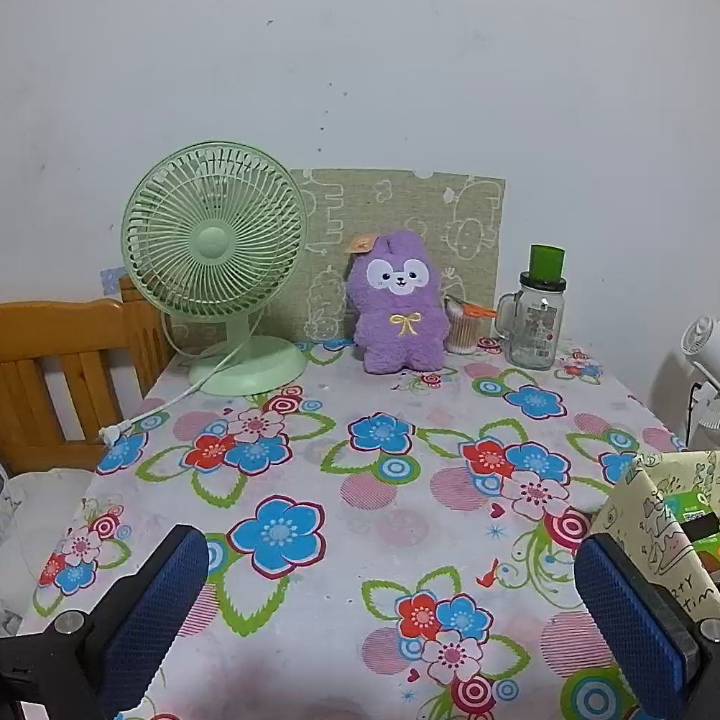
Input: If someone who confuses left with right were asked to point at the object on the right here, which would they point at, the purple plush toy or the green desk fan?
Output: the green desk fan
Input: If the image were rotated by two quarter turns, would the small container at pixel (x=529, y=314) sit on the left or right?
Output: left
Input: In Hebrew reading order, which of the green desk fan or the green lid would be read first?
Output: the green lid
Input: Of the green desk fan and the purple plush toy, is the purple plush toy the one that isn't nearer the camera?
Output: yes
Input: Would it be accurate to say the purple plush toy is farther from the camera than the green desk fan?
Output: yes
